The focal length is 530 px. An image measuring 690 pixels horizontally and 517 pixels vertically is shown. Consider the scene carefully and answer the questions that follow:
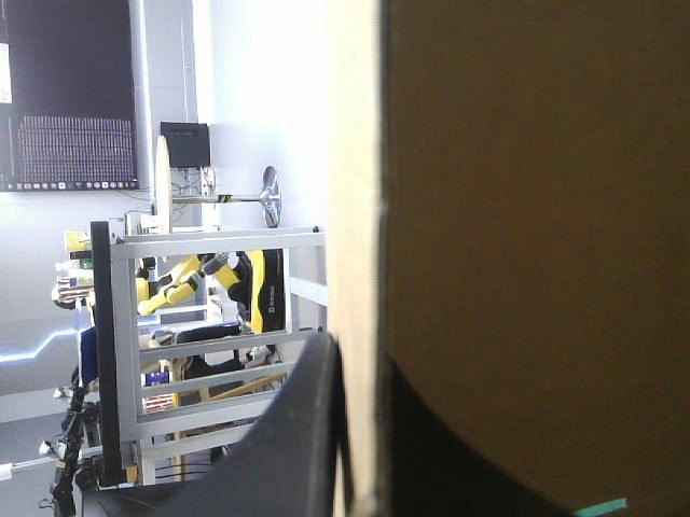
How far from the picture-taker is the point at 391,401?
0.282 feet

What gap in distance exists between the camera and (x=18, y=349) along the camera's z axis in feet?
12.793

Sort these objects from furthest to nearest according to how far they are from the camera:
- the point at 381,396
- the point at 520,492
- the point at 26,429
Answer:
the point at 26,429 → the point at 381,396 → the point at 520,492

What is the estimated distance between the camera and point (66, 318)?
4.011 m

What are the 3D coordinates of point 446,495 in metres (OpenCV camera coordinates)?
(0.012, 0.030, 0.061)

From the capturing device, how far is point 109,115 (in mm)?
4038

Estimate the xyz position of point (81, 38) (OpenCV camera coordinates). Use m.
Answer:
(-1.887, -1.415, 3.924)

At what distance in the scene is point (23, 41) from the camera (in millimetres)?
3782

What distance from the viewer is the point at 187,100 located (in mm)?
4198

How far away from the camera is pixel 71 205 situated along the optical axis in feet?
13.076

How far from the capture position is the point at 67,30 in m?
3.884

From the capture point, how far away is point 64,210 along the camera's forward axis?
3.968 metres

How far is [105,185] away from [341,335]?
4.339 metres

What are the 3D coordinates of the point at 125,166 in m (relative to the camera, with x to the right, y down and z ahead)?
(-1.645, -0.504, 4.106)

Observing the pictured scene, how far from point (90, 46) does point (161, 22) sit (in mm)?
552

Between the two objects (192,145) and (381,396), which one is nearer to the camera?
(381,396)

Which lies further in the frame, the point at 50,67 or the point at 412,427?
the point at 50,67

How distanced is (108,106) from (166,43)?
65.6cm

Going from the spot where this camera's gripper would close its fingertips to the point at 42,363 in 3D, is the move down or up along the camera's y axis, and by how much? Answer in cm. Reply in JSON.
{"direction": "down", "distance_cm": 93.8}

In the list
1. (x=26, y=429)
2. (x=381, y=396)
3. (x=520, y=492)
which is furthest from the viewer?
(x=26, y=429)

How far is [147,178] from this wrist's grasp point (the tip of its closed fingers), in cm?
434.0

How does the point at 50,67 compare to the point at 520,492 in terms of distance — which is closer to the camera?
the point at 520,492

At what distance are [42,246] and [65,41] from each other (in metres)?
1.493

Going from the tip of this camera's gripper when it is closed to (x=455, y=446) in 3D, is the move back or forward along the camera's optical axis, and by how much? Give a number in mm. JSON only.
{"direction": "back", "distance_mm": 47}

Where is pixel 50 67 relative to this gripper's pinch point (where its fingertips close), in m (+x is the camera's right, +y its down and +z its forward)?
(-2.081, -1.215, 3.739)

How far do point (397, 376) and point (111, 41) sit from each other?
14.794ft
